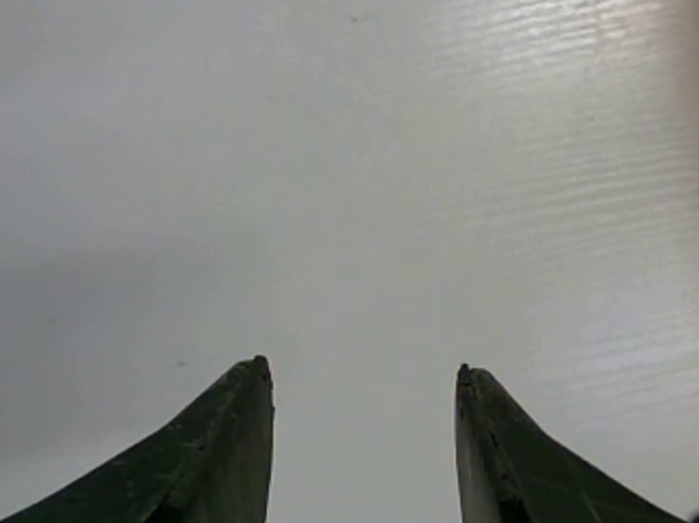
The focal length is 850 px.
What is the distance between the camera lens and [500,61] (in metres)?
0.271

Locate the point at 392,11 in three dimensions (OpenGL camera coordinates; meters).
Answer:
(0.014, 0.078, -0.265)

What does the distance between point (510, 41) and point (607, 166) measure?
54mm

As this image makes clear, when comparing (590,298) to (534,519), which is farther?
(590,298)

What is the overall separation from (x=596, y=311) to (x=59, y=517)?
0.242 meters

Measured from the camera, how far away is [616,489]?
0.086 metres

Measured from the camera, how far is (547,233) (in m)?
0.286

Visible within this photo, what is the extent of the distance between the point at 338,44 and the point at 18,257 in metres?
0.124

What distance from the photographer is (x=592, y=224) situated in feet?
0.939

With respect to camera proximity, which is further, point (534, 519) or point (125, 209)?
point (125, 209)

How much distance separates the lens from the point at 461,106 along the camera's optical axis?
0.898 feet

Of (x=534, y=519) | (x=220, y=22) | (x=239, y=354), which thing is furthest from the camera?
(x=239, y=354)

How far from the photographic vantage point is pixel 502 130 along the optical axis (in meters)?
0.276

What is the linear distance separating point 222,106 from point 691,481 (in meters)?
0.222

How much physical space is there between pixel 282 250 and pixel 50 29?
3.85 inches

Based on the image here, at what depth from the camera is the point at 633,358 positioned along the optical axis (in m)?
0.300

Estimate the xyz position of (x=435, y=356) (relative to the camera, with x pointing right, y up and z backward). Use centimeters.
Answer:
(3.1, -3.3, -29.6)

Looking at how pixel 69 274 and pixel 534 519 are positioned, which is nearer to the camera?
pixel 534 519

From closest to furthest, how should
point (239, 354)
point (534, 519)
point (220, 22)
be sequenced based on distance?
point (534, 519) < point (220, 22) < point (239, 354)

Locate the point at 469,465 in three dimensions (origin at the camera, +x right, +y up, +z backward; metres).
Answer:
(0.017, -0.029, -0.117)

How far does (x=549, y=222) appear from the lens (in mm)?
285

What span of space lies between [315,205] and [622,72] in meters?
0.110

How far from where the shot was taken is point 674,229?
0.288 m
